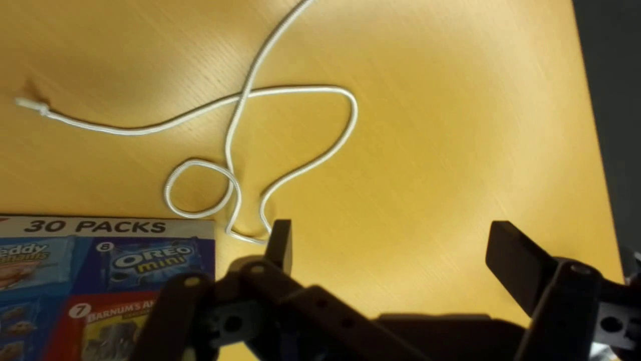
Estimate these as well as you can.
which is nearer, the point at 429,76 or the point at 229,54
=> The point at 229,54.
Quick one: the point at 87,285 or the point at 436,189, which is farther out from the camera?
=> The point at 436,189.
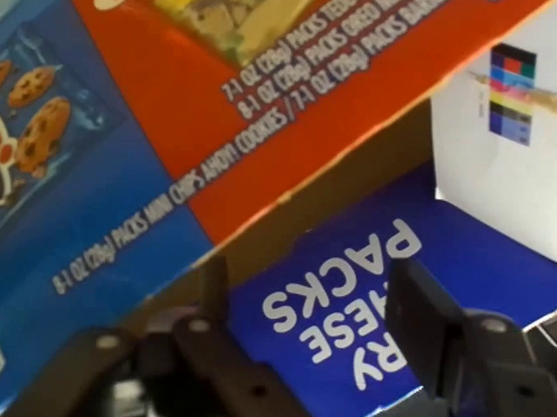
which is nearer, the point at 101,127 or the point at 430,63
=> The point at 430,63.
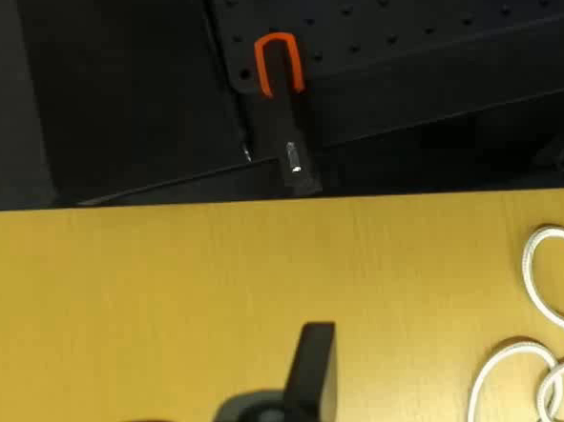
which is nearer, the point at 494,271 or the point at 78,11
=> The point at 494,271.
